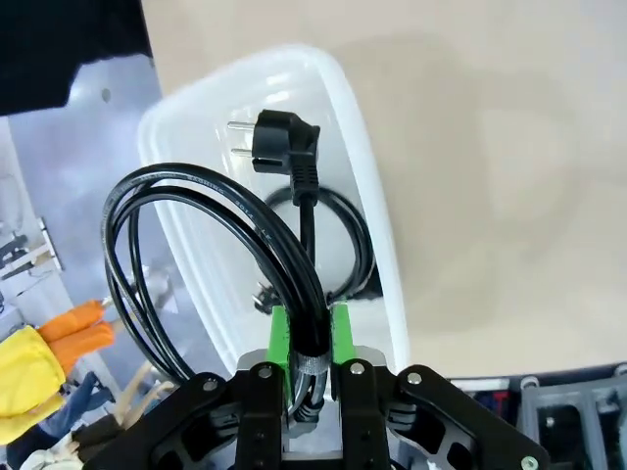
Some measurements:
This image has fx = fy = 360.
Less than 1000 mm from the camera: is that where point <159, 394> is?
no
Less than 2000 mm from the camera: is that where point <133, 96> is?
yes
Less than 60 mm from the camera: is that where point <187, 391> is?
no
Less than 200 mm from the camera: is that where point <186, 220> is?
no
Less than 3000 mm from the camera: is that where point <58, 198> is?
yes
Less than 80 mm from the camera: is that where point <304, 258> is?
no
